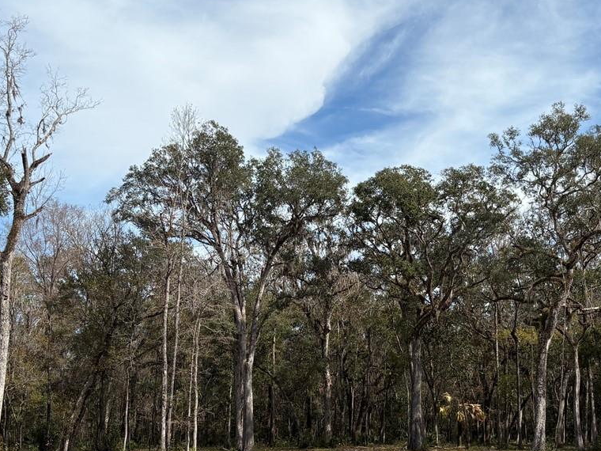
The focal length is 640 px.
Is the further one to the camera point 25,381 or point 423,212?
point 25,381

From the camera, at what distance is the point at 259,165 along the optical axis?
2963cm

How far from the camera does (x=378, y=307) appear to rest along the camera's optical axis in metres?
39.5

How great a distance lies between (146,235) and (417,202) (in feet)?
41.7

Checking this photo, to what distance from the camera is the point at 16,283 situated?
37498 millimetres

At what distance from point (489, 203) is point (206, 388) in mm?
28536

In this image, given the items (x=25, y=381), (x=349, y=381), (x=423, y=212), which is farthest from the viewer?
(x=349, y=381)

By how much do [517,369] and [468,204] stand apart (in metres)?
11.2

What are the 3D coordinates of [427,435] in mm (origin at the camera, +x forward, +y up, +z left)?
(39660, -13541, -8158)

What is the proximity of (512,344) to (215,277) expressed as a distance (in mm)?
18145

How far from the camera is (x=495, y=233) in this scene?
87.2ft

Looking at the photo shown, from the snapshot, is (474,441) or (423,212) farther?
(474,441)

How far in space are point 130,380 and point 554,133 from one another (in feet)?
81.5

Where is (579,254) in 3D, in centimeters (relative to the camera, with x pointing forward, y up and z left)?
(2415, -110, -1098)

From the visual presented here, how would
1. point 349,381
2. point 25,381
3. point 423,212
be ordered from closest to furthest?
point 423,212 < point 25,381 < point 349,381

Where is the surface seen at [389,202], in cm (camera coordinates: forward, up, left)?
(2723, 94, -381)

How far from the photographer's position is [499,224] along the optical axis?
26232 mm

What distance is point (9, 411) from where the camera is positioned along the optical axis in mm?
39294

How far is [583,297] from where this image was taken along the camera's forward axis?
32.6 meters

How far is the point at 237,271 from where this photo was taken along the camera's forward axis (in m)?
30.1

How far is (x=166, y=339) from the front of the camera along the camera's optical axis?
27.5 m

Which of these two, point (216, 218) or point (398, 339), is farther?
point (398, 339)

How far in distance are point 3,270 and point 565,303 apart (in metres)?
21.2
